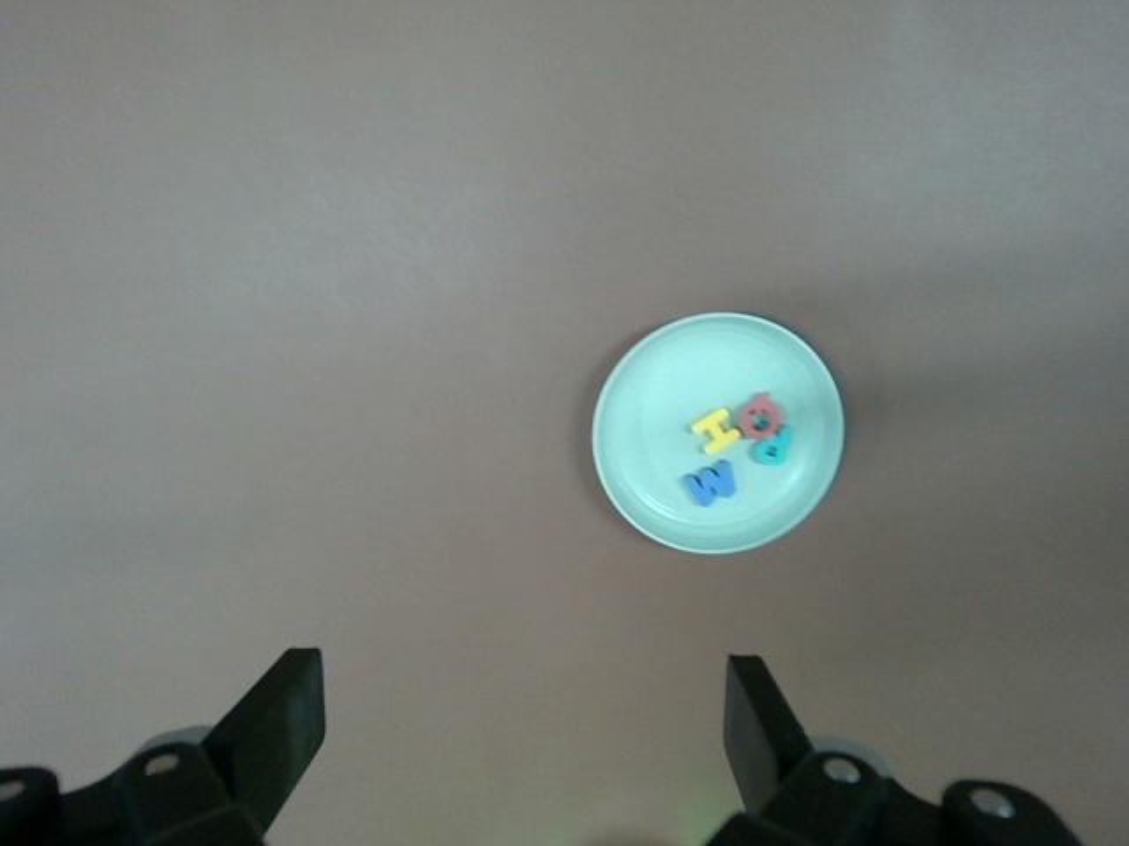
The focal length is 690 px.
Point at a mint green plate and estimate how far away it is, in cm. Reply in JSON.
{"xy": [702, 362], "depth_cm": 55.7}
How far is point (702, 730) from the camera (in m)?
0.641
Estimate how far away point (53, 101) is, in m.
0.527
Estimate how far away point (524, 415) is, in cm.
57.6
